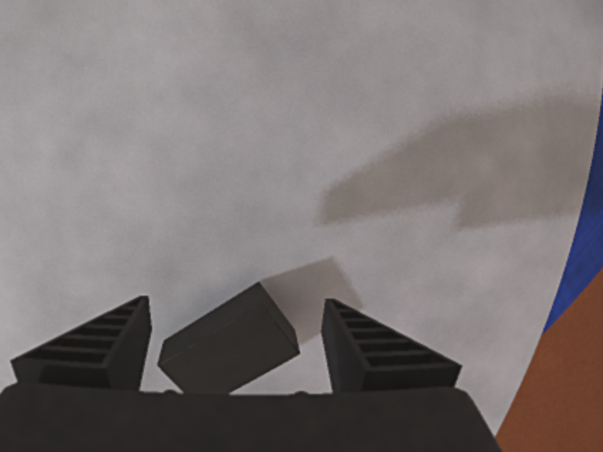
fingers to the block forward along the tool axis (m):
0.026
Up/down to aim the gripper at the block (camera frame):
down
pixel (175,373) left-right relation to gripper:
left
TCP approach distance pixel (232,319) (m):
0.028
